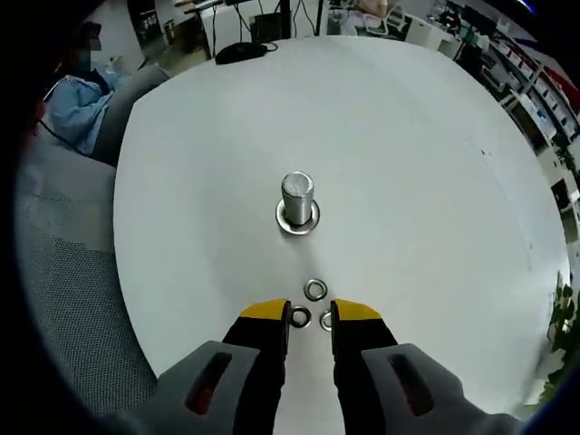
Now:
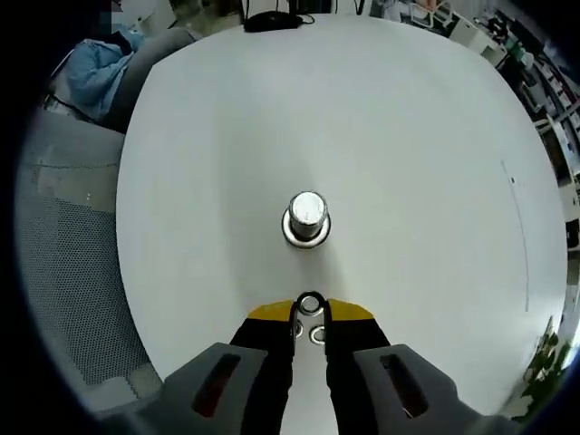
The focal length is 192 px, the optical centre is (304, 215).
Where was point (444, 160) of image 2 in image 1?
[411, 145]
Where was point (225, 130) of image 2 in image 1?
[211, 148]
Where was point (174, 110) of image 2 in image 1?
[161, 137]
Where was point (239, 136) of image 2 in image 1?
[225, 152]
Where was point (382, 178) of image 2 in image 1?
[357, 168]
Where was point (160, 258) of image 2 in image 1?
[161, 273]
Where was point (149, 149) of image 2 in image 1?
[141, 174]
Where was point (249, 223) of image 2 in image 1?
[244, 224]
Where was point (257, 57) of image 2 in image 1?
[231, 84]
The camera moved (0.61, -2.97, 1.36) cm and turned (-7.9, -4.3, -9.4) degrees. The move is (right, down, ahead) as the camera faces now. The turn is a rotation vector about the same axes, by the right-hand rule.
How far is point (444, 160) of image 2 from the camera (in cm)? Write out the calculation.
Same point in image 1: (411, 145)
Lens distortion: too large to triangulate
Depth by eye ~ 17.5 cm
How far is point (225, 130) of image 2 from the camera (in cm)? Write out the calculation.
Same point in image 1: (211, 148)
Lens distortion: too large to triangulate
Depth by eye ~ 17.6 cm
